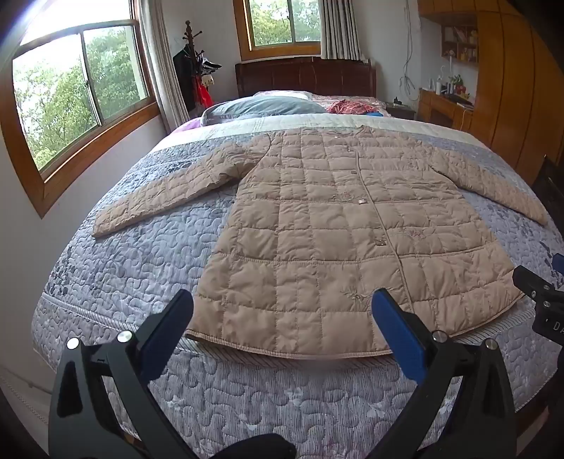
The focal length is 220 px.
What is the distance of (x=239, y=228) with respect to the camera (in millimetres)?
317

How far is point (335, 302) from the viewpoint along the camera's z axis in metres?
0.226

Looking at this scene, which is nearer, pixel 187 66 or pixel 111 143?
pixel 111 143

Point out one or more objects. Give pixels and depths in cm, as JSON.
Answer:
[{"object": "grey-purple quilted cover", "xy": [141, 254], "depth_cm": 31.9}, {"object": "dark wooden headboard", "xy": [303, 79], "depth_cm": 217.7}, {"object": "grey pillow", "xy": [261, 108], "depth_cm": 100.0}, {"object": "tan quilted coat", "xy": [335, 226], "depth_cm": 30.6}, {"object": "red plaid cloth", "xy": [349, 105], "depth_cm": 149.9}]

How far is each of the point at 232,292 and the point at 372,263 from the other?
0.175 meters

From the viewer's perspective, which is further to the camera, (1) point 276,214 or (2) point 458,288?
(1) point 276,214

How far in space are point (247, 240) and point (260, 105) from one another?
0.988 meters

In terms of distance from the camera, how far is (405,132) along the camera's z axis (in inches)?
23.56

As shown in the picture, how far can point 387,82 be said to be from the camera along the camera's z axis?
2078mm

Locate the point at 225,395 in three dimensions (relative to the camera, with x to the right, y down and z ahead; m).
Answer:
(-0.061, 0.170, 0.173)

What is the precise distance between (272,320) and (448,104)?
2.723 metres

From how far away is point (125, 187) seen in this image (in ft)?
1.721

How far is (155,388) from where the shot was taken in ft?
0.558

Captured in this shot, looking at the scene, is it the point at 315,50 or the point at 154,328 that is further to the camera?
the point at 315,50

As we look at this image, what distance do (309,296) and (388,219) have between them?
17.6 cm

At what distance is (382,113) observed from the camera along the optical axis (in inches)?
68.21

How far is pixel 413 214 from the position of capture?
304mm

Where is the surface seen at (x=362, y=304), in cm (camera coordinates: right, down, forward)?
(8.7, 8.0, 21.8)
